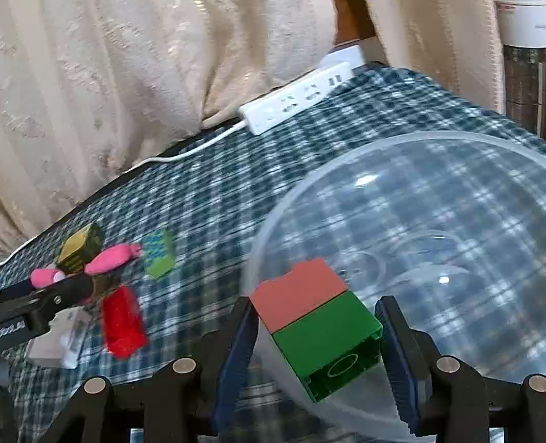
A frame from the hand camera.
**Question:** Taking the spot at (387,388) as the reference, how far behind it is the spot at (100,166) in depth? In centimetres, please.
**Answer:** 42.4 cm

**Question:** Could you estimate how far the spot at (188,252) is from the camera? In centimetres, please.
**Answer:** 30.7 cm

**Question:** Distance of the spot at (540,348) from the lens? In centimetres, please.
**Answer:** 11.3 cm

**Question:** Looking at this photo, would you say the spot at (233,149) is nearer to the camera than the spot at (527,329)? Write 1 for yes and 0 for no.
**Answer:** 0

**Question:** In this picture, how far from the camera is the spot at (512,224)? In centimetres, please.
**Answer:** 17.5 cm

